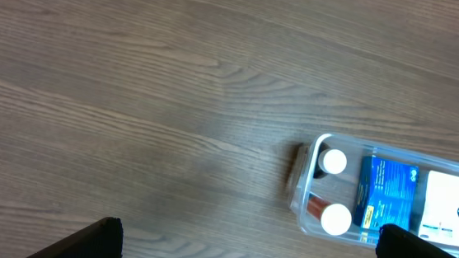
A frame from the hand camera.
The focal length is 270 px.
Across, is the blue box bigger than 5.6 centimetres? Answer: Yes
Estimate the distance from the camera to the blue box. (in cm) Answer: Approximately 41.4 centimetres.
